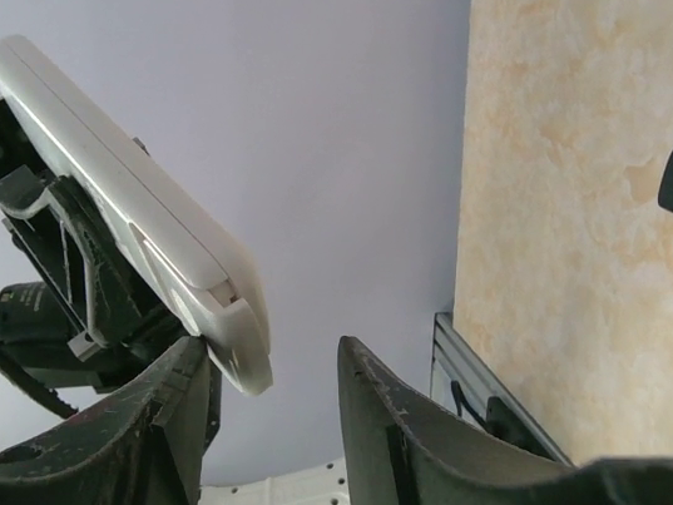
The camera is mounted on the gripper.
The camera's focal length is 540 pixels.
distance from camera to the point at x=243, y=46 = 26.6 inches
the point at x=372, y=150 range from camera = 29.0 inches
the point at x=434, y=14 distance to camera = 27.6 inches
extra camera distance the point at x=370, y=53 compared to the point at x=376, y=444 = 24.1 inches
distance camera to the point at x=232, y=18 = 26.2 inches
